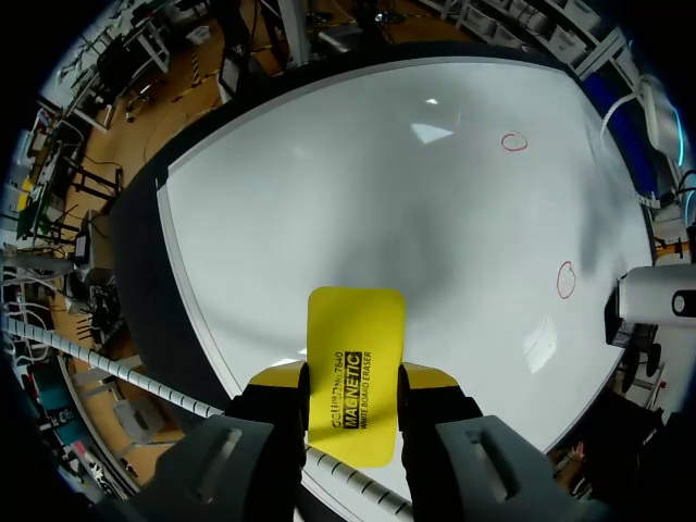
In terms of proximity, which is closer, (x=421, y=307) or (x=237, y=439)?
(x=237, y=439)

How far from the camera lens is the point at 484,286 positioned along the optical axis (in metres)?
0.176

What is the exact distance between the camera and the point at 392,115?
0.186 m

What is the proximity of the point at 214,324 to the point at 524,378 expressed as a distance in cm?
31.1

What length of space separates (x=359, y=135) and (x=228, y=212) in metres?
0.136

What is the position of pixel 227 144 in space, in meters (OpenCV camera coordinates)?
(-0.129, -0.125, 0.184)

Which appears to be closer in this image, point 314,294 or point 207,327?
point 314,294

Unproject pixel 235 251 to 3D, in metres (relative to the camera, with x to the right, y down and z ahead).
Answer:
(-0.101, -0.012, 0.177)

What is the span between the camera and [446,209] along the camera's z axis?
18.0 cm

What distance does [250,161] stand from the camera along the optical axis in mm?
183

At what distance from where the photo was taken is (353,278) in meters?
0.176

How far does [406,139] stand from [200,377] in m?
0.302

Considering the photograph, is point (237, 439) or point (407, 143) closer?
point (237, 439)

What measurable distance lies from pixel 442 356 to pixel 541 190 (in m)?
0.210

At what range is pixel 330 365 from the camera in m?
0.096

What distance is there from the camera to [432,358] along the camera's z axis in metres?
0.172

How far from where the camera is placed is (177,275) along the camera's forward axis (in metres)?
0.176

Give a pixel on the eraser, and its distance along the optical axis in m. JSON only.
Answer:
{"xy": [356, 338], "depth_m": 0.098}
